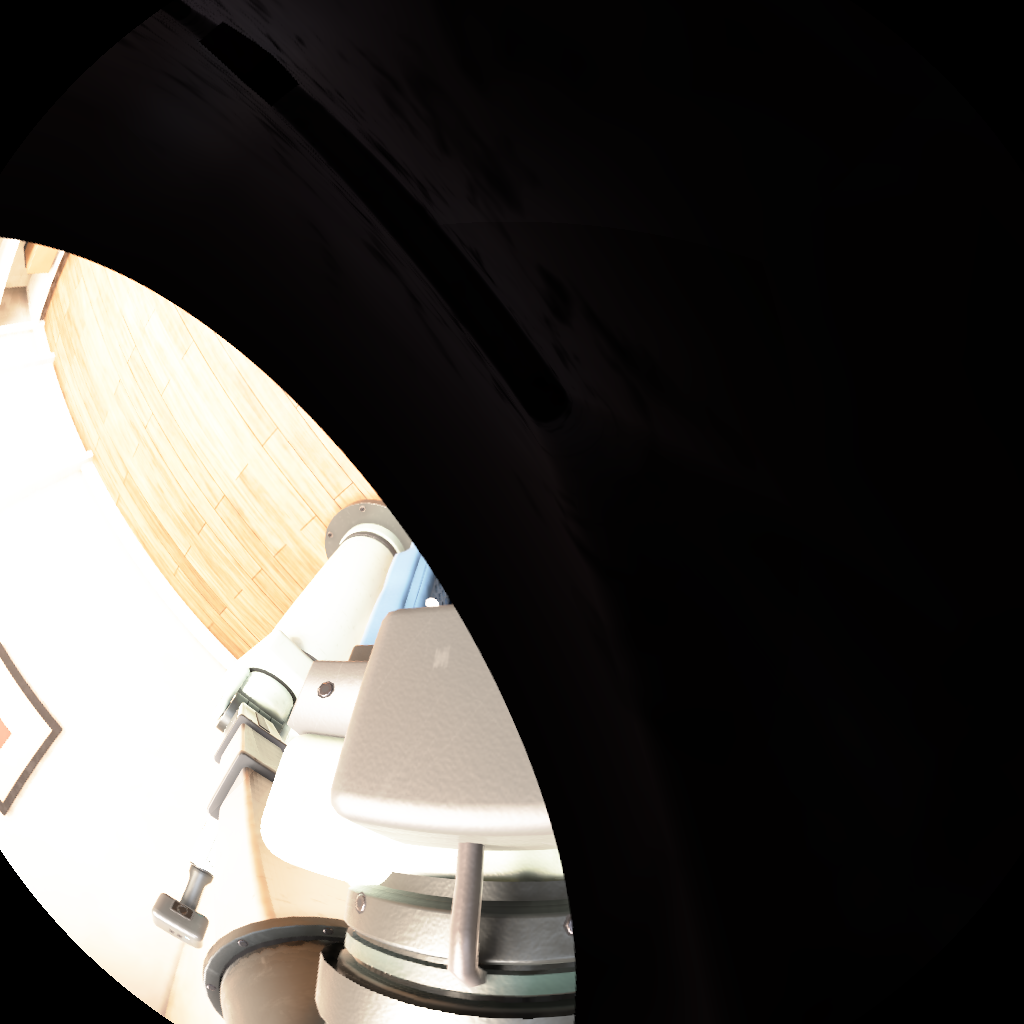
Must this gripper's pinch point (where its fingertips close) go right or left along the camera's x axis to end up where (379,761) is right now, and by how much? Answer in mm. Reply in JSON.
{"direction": "left", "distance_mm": 18}

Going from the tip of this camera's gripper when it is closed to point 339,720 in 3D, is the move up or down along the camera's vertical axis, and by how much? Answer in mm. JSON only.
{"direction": "down", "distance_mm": 37}

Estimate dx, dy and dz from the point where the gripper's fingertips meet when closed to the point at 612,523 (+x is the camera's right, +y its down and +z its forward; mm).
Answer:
(27, -2, -53)

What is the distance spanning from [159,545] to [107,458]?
73.0 centimetres

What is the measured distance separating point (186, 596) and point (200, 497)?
83.4cm

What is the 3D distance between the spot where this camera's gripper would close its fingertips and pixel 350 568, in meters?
1.162

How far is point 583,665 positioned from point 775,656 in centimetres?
3.6

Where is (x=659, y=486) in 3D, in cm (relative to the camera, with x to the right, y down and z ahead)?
(4.4, -0.8, 10.4)

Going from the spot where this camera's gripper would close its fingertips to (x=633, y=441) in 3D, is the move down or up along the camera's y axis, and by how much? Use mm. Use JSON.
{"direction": "up", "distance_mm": 32}

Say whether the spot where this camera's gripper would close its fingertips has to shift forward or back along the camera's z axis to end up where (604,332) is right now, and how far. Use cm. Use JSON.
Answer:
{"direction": "back", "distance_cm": 7.3}

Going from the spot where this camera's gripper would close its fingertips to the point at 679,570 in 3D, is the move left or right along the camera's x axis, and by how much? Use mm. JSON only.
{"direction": "right", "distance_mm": 34}

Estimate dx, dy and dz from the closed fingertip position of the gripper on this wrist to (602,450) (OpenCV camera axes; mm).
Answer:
(39, -33, 4)

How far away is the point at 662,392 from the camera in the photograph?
75mm

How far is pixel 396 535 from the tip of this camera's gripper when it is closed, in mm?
1408

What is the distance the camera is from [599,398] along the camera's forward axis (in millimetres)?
158

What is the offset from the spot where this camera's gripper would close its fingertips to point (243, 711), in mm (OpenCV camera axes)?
(-468, 340, 298)

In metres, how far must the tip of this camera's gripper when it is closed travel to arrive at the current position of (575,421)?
0.109

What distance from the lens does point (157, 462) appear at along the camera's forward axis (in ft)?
4.495

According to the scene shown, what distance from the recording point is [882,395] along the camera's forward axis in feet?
0.059

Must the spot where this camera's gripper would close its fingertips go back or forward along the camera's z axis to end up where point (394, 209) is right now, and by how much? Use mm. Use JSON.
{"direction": "forward", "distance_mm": 68}
